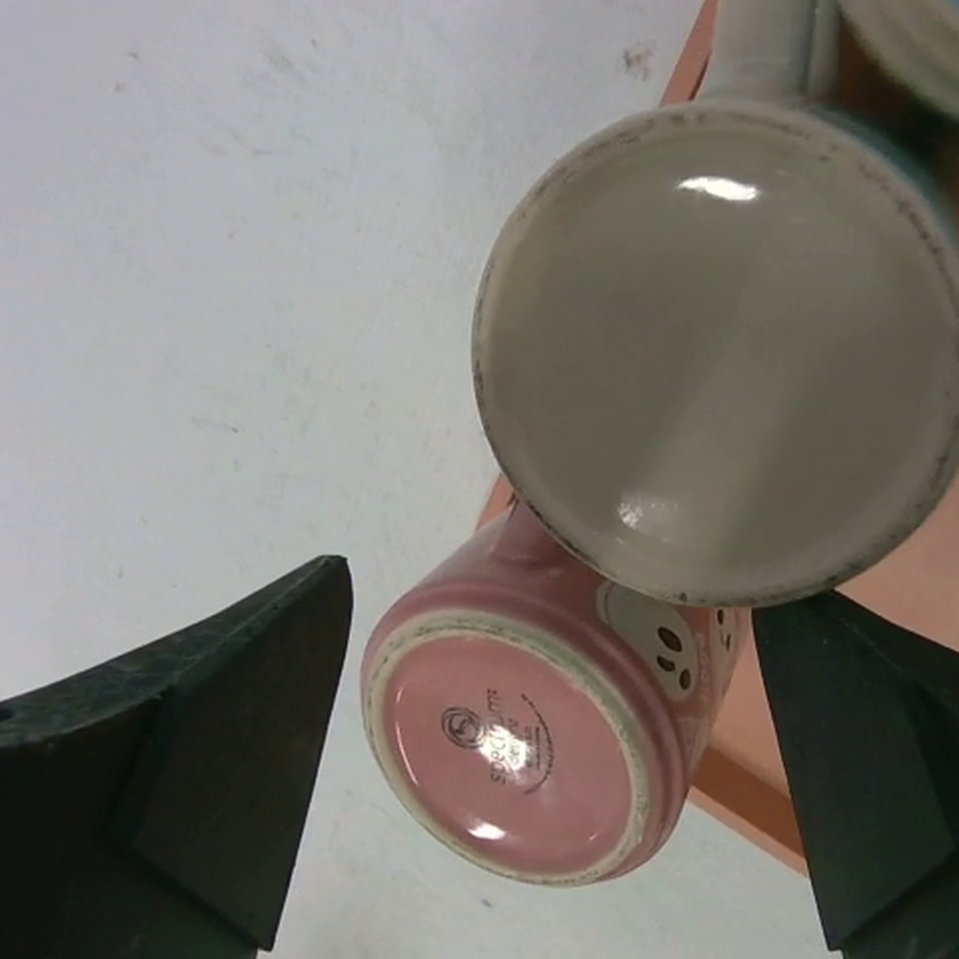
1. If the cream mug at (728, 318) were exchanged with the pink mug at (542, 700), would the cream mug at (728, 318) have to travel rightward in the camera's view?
no
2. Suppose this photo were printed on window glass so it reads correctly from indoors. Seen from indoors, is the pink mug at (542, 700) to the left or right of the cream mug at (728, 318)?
left
